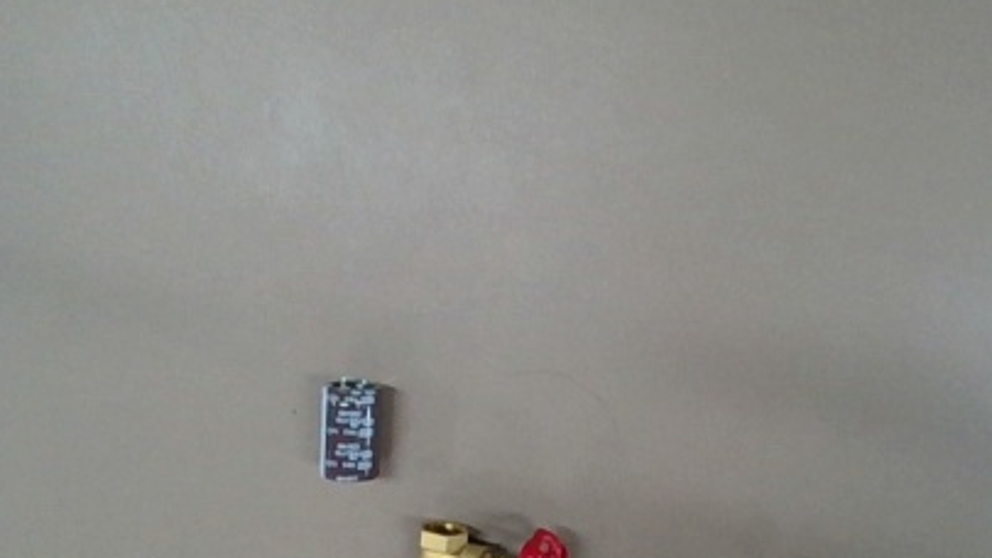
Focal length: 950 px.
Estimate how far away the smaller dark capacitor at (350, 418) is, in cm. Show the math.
Actual span ≈ 4.9 cm
Edge pixels: (350, 380), (350, 480)
Apparent span = 480 - 380 = 100 px
Distance = focal length × actual span / apparent span = 950 × 4.9 / 100 = 46.5 cm
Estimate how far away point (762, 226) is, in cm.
45.4
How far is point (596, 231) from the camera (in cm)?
46.4
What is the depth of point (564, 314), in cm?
47.0
